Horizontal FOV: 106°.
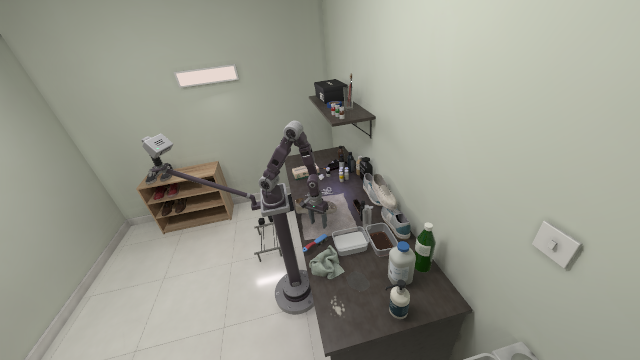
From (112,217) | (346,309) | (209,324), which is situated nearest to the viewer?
(346,309)

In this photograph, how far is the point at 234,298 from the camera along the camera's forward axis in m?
1.955

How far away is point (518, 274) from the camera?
0.739 m

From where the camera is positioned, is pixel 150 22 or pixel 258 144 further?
pixel 258 144

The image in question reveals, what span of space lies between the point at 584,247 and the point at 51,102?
3.511 metres

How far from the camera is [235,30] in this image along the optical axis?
2196mm

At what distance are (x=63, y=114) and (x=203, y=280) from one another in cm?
199.8

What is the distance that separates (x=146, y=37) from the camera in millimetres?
2087

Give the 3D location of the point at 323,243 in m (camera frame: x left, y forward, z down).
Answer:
(-0.020, 1.353, 0.354)

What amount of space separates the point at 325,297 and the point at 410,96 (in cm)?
98.9

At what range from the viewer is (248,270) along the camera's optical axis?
217.7 centimetres

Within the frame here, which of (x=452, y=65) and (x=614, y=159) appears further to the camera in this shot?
(x=452, y=65)

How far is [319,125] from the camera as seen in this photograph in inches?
110.65

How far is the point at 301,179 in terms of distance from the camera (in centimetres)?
196.7

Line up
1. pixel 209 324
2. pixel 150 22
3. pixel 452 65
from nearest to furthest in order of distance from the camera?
pixel 452 65 < pixel 209 324 < pixel 150 22

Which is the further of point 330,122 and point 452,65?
point 330,122

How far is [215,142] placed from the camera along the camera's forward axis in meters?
2.653

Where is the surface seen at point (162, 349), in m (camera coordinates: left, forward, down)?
(1.089, 1.679, 1.172)

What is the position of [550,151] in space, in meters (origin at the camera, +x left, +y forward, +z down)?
(-0.553, 0.582, -0.068)

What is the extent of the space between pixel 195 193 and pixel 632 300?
285.4 cm

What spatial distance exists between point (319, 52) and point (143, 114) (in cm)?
183.3

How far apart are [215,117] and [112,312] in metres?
1.903

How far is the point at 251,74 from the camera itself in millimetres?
2399
